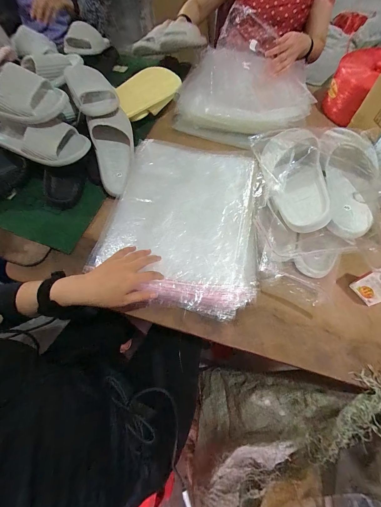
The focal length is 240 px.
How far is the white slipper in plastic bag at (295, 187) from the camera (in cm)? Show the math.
Endpoints: (284, 131), (305, 233)
Real span ≈ 21.1 cm
Span in pixels = √((305 - 284)² + (233 - 131)²) = 104 px
Distance = focal length · real span / span in pixels = 240 · 21.1 / 104 = 48.7 cm
